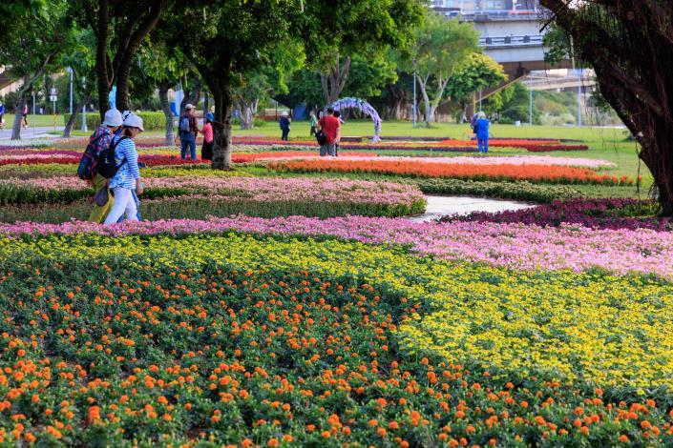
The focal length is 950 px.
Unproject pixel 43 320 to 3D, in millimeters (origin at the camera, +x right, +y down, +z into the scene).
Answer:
(-2004, 663, 6523)

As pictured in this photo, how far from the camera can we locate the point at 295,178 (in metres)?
17.5

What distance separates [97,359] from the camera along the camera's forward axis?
5.72 meters

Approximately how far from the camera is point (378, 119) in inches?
1763

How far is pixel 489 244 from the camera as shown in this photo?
384 inches

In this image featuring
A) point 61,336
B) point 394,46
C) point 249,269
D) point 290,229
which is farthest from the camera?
point 394,46

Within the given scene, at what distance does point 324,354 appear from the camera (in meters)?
5.90

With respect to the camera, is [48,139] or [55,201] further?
[48,139]

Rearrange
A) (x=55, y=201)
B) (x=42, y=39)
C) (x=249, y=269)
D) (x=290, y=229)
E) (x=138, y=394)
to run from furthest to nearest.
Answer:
(x=42, y=39), (x=55, y=201), (x=290, y=229), (x=249, y=269), (x=138, y=394)

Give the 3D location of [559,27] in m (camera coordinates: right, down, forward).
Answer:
(3.00, -2.65, 12.83)

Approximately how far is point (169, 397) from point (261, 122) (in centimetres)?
6789

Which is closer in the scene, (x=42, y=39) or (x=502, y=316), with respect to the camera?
(x=502, y=316)

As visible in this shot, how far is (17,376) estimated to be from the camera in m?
5.07

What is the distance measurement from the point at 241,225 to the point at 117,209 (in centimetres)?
137

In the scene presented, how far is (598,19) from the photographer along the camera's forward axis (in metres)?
12.0

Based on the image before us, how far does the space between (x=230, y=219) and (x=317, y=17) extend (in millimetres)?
8574

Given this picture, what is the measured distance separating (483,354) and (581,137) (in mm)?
50406

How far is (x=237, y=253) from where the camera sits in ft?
28.9

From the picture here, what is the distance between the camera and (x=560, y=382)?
5.34 m

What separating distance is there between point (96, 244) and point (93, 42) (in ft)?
90.5

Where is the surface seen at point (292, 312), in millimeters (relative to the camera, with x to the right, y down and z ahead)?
(-322, 648, 6996)

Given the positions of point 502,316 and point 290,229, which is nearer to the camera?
point 502,316

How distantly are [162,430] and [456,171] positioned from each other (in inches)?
657
